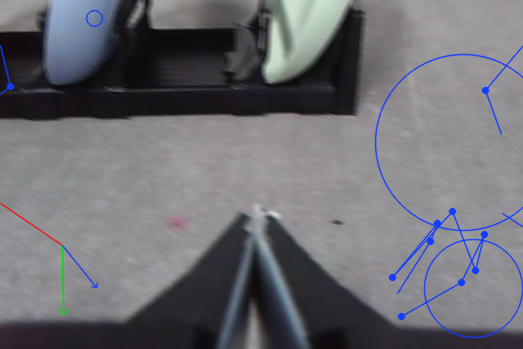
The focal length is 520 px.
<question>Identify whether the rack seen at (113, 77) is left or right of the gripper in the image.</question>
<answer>left</answer>
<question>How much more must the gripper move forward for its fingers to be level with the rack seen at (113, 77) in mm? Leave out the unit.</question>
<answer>243</answer>
